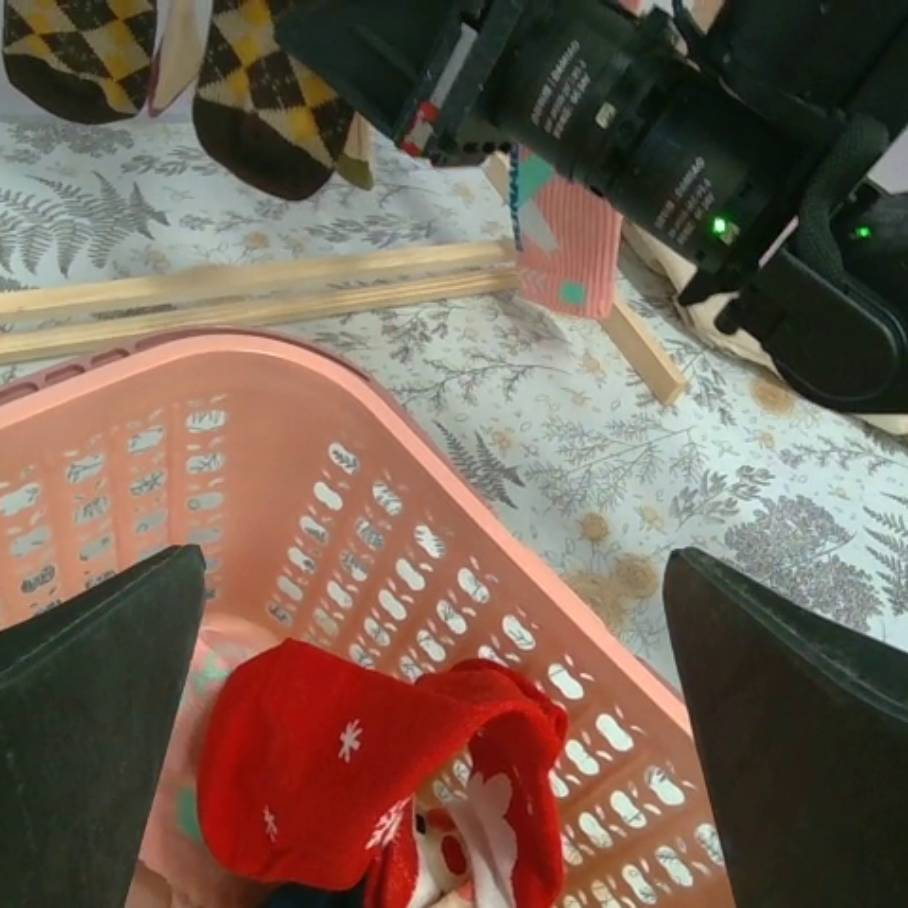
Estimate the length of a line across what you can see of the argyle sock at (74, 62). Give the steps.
Physical span ~ 8.1 cm
Edges: (4, 62), (150, 62)
Span in pixels = 150 - 4 = 146 px
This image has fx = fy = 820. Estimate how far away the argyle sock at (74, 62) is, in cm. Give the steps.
Distance from the camera = focal length * physical span / span in pixels = 820 * 8.1 / 146 = 45.5 cm
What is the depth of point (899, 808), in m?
0.074
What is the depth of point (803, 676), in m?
0.094
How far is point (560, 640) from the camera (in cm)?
26.1
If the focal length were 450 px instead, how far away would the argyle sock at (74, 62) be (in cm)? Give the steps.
Distance from the camera = focal length * physical span / span in pixels = 450 * 8.1 / 146 = 25.0 cm
